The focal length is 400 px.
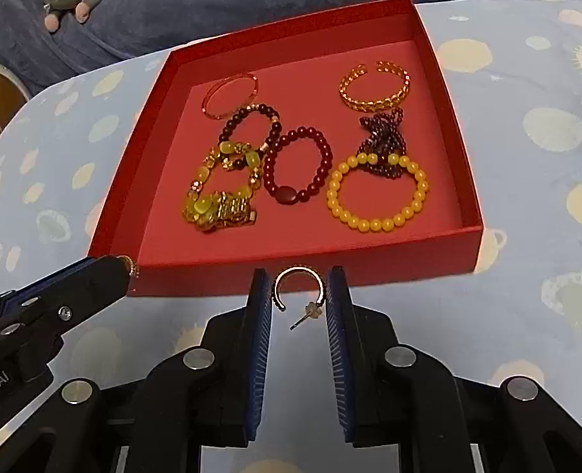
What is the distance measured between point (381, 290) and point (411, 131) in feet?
0.408

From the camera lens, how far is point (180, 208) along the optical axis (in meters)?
0.307

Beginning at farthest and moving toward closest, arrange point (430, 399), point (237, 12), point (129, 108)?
1. point (237, 12)
2. point (129, 108)
3. point (430, 399)

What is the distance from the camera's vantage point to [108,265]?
14.8 centimetres

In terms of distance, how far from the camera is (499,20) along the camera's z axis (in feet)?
1.032

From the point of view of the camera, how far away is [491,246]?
0.706 feet

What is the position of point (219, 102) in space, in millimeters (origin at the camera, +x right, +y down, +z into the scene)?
(-69, -127, 364)

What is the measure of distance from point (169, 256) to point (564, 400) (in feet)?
0.889

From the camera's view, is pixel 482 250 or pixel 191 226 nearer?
pixel 482 250

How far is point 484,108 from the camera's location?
0.267m

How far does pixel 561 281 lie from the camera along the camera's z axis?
0.618ft

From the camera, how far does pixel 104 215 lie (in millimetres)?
263

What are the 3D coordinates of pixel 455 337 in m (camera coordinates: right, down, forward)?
(0.087, 0.056, 0.197)

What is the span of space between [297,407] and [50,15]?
4.026 feet

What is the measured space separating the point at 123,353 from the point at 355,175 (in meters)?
0.205

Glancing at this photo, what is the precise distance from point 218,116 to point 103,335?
0.702ft

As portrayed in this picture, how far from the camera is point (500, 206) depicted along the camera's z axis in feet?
0.740

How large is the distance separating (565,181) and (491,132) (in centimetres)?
6.7

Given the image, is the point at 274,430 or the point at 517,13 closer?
the point at 274,430

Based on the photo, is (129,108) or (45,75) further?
(45,75)

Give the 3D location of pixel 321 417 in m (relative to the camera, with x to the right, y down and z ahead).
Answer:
(0.016, 0.097, 0.199)

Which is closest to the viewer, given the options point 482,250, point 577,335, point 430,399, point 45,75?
point 430,399

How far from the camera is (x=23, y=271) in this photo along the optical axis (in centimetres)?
33.4
